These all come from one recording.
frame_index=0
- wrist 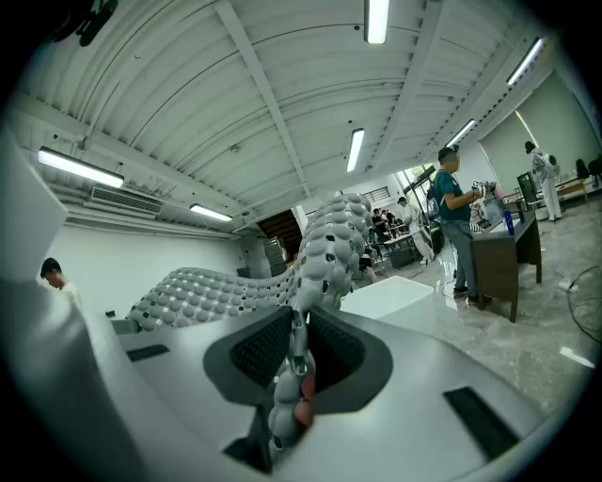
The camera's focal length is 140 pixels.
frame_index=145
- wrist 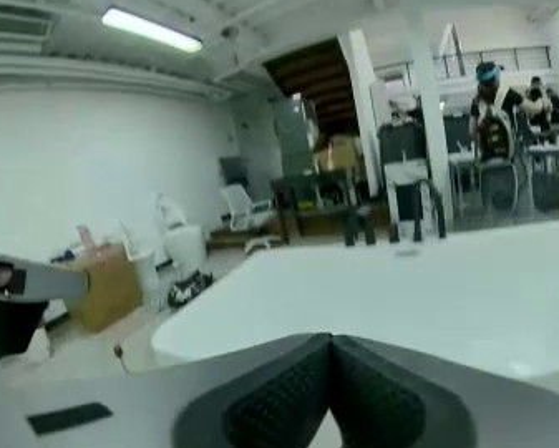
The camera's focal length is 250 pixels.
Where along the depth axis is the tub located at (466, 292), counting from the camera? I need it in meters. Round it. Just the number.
0.6

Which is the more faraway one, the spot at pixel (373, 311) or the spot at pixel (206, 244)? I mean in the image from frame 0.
spot at pixel (206, 244)

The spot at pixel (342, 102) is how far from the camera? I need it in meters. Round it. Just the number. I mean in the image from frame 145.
4.2

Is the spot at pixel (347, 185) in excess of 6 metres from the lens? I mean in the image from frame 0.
nope

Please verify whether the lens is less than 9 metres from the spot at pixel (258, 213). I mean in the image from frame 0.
yep

